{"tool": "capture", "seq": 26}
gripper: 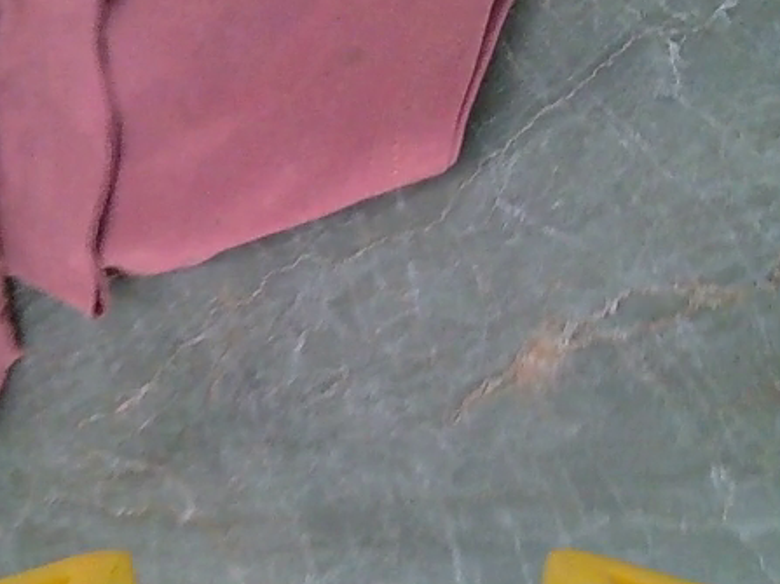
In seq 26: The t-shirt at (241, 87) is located 16.8 cm from the end effector's fingertips.
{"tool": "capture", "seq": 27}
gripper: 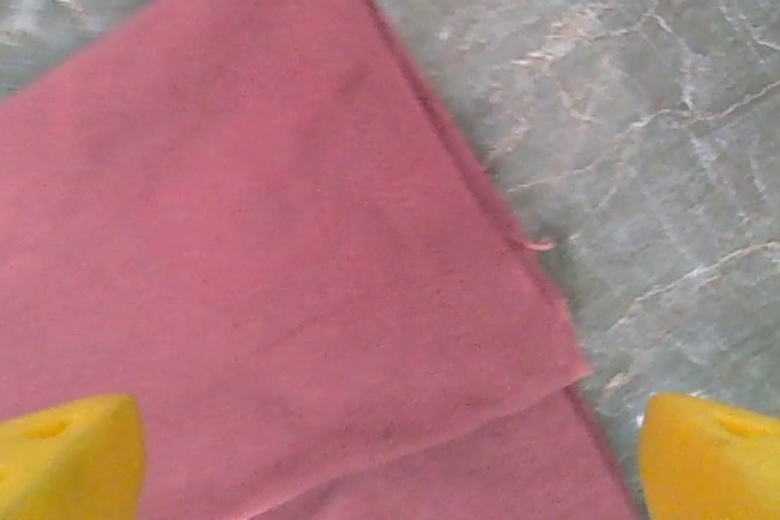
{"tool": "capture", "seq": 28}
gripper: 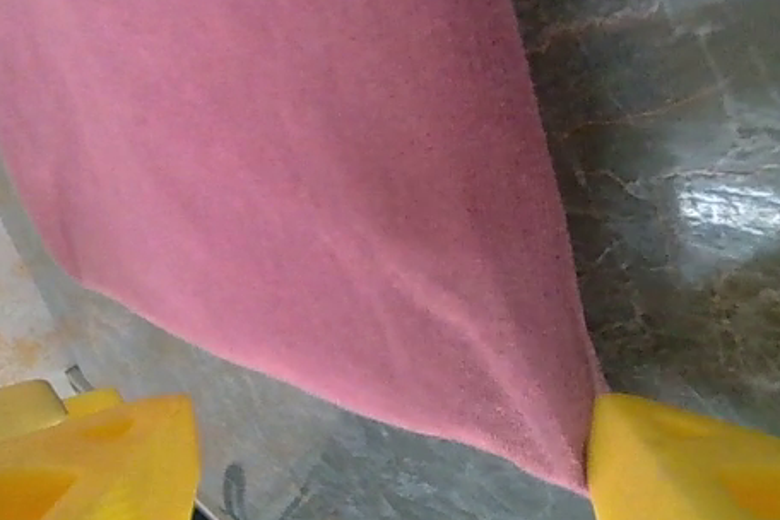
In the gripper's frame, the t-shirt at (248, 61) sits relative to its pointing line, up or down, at 3.8 cm up.
